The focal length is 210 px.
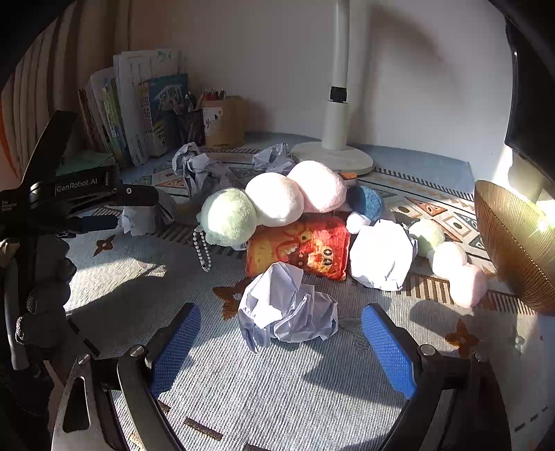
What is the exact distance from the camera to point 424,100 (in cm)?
29.6

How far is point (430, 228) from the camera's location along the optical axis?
0.185 meters

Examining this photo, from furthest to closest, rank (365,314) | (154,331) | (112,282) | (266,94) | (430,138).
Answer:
1. (266,94)
2. (430,138)
3. (112,282)
4. (154,331)
5. (365,314)

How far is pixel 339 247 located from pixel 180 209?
206mm

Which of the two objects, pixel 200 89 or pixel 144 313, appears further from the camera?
pixel 200 89

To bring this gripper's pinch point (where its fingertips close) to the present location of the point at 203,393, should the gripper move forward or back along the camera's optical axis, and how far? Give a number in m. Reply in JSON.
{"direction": "back", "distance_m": 0.023}

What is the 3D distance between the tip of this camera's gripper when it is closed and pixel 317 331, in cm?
2.8

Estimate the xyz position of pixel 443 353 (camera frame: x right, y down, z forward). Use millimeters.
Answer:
(129, 85, 116)

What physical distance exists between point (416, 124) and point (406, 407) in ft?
1.663

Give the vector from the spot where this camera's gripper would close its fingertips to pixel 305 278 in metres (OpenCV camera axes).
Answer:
(0.021, -0.010, 0.049)

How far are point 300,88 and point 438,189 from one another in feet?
1.189

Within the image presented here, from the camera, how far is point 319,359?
0.414 feet

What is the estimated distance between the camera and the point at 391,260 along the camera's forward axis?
143mm

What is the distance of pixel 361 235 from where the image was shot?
16.2 cm

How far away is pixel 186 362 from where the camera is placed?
4.76 inches

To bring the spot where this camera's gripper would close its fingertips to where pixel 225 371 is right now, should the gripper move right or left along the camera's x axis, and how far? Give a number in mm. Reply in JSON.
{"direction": "left", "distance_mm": 37}

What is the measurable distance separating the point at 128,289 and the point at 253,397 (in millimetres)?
147

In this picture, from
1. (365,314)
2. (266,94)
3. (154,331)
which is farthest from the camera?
(266,94)

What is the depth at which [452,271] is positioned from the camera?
0.500 ft

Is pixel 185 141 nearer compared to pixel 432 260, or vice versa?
pixel 432 260

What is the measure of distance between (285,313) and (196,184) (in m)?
0.188

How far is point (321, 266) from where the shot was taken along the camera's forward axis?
0.163 meters

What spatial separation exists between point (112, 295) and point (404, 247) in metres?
0.257

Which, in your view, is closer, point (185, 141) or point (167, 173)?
point (167, 173)

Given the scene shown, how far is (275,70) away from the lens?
364 mm

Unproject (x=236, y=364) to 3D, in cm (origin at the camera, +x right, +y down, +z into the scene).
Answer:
(-2.8, 7.8, 12.3)

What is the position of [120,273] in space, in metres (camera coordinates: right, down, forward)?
(-0.163, 0.028, 0.174)
